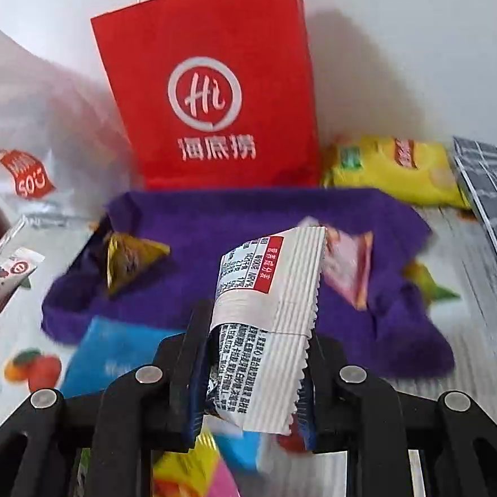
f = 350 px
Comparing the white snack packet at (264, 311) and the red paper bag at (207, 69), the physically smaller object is the white snack packet.
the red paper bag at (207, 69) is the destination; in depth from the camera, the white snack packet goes farther
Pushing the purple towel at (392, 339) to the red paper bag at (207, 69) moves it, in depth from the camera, farther
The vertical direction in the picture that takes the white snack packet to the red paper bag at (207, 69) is up.
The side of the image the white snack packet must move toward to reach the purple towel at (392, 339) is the right.
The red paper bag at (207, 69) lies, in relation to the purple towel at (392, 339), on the left side of it in the image.
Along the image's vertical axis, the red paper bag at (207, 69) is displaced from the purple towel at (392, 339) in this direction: up.
